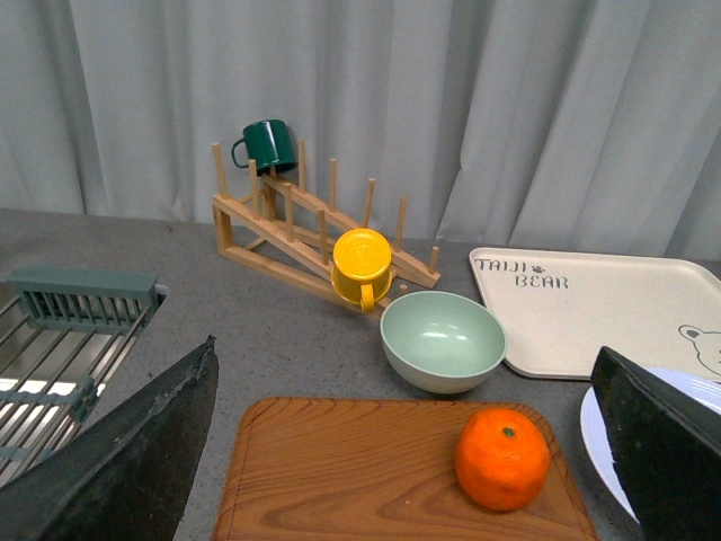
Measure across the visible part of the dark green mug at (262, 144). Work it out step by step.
True size ≈ 7.4 cm
Opposite edges: (259, 122), (266, 172)
Apparent size = sqrt((266 - 259)^2 + (172 - 122)^2) = 50 px
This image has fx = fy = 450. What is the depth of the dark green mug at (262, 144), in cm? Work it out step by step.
Distance = focal length * true size / apparent size = 450 * 7.4 / 50 = 66.6 cm
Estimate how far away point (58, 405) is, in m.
0.501
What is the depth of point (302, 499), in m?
0.369
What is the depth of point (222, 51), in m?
0.638
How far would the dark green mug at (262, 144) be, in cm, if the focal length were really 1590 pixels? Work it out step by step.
Distance = focal length * true size / apparent size = 1590 * 7.4 / 50 = 235.3 cm
